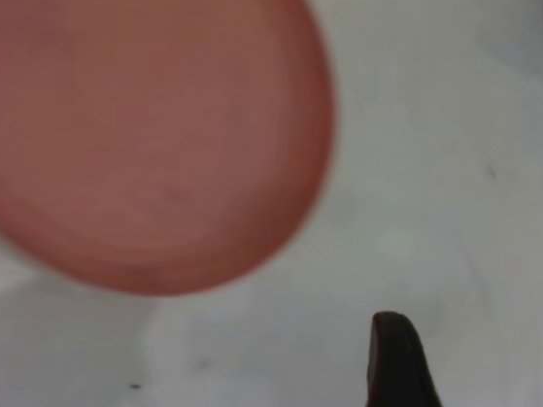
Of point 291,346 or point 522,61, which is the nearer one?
point 291,346

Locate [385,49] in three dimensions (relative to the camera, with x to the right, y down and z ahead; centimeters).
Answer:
(7.1, -9.7, 37.6)

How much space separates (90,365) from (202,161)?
11.0 centimetres

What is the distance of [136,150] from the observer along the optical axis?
0.934 feet

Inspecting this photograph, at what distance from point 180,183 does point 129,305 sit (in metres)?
0.06

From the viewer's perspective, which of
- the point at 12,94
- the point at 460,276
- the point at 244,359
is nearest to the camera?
the point at 12,94

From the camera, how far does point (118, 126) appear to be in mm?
282

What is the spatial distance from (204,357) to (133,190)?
9.0 cm

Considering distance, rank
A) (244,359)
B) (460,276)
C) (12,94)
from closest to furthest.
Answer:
(12,94) → (244,359) → (460,276)

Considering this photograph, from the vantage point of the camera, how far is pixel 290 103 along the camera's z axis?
0.33m

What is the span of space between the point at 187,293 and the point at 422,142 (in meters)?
0.19

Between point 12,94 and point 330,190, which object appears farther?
point 330,190

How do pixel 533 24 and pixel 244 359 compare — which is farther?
pixel 533 24

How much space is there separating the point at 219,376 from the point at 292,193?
4.04 inches

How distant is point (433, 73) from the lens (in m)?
0.40

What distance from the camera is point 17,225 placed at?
0.834 ft

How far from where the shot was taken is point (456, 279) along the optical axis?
1.289ft

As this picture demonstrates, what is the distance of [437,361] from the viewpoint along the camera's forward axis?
1.247 ft

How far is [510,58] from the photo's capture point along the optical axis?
440 millimetres

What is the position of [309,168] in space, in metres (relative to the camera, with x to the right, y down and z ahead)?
(0.021, -0.019, 0.327)

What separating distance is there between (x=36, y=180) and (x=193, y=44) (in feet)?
0.34

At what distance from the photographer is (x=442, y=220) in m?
0.39

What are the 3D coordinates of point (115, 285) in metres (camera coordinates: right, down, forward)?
(-0.071, 0.037, 0.270)
